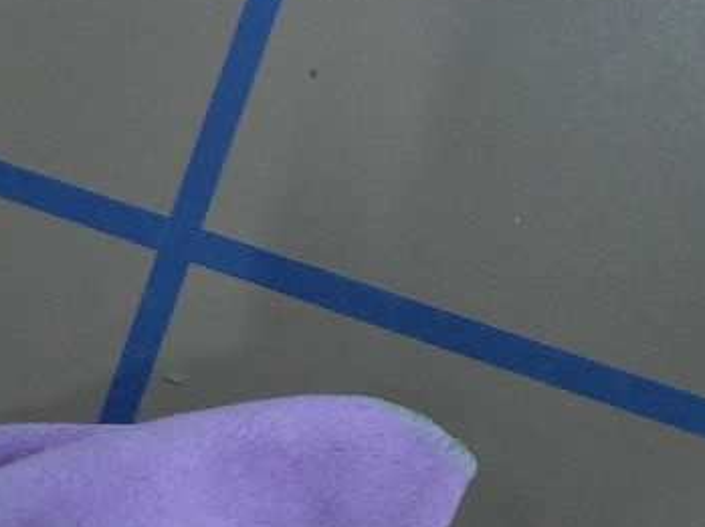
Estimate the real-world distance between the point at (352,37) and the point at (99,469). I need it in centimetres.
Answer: 13.6 centimeters
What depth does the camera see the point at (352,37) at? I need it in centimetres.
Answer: 27.1 centimeters
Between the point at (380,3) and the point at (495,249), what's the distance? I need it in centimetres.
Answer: 7.8 centimeters
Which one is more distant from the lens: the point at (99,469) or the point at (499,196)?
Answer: the point at (499,196)
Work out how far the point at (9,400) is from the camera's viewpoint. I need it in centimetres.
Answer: 27.6 centimeters
